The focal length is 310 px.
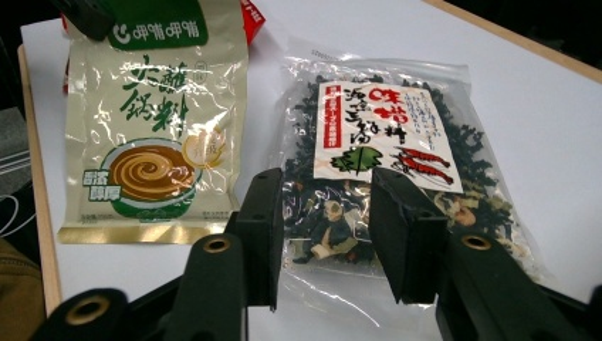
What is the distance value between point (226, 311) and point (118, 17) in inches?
8.81

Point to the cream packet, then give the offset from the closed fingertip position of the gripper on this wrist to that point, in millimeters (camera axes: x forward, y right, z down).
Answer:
[152, 121], offset (95, -109, -42)

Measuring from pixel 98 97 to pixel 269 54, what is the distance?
0.629ft

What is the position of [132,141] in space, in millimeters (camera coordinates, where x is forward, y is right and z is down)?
(207, -113, -21)

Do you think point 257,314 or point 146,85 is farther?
point 146,85

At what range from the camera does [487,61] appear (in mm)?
349

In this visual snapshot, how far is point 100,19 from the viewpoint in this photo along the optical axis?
0.200 m

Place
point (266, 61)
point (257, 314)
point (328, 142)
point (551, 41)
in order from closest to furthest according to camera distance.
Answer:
point (257, 314) → point (328, 142) → point (266, 61) → point (551, 41)

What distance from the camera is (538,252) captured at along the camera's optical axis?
0.648 feet

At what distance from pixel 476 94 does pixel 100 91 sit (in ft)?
1.087

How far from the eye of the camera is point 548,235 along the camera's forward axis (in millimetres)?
207

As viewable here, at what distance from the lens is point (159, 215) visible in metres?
0.203

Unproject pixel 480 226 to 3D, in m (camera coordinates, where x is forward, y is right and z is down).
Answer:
(0.189, 0.111, 0.034)

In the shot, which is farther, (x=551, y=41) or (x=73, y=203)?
(x=551, y=41)

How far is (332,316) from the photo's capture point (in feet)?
0.555

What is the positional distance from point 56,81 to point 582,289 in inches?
18.32

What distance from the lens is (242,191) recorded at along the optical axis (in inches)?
8.99

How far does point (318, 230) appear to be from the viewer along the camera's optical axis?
0.600 ft
